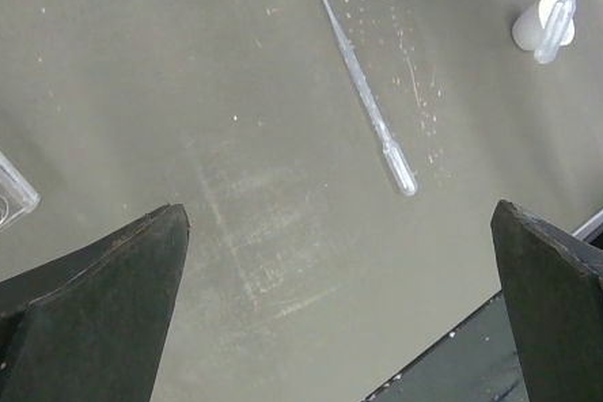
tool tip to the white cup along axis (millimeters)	294
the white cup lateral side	right
